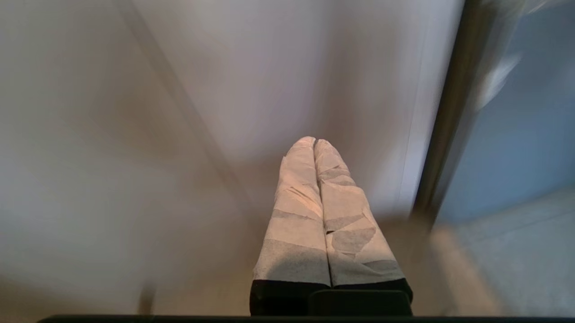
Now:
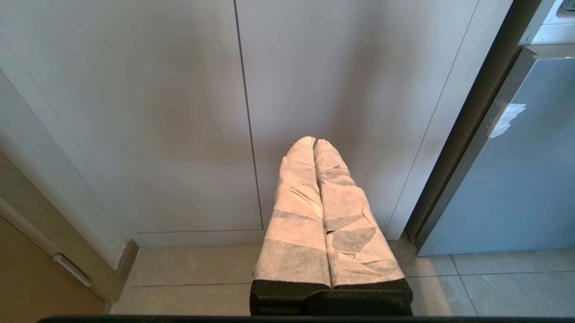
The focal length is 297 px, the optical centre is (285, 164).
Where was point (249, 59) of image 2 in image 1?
[192, 92]
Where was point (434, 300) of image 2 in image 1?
[458, 274]
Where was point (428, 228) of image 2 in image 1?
[437, 202]
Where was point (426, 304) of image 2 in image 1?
[450, 281]
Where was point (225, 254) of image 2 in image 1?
[237, 271]
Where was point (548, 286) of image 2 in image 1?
out of view
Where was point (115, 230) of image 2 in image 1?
[121, 278]
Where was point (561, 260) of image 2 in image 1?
out of view
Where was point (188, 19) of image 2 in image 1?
[106, 69]
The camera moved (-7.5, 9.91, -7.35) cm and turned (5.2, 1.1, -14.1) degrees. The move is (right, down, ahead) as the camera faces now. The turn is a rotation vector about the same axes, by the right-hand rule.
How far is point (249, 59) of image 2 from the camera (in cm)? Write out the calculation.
Same point in image 1: (192, 92)
Lens distortion: small
Corrected for the turn = (192, 92) rotated by (-5.2, -1.1, 14.1) degrees = (205, 99)
Shift in x = 205 - 249 = -44 px
Pixels from centre = 205 - 285 = -80 px
Depth = (focal length * move right - pixels from centre * move ahead) / shift = (297 * (-7.5) - (-80) * (-7.35)) / (-44) = (-2227.5 - 588) / (-44) = -2815.5 / (-44) = 64.0 cm
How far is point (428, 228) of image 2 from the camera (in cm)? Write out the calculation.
Same point in image 1: (437, 202)
Lens distortion: small
Corrected for the turn = (437, 202) rotated by (-5.2, -1.1, 14.1) degrees = (416, 265)
Shift in y = 265 - 228 = 37 px
Pixels from centre = 265 - 164 = 101 px
Depth = (focal length * move down - pixels from centre * move ahead) / shift = (297 * 9.91 - 101 * (-7.35)) / 37 = (2943.27 - (-742.35)) / 37 = 3685.62 / 37 = 99.6 cm
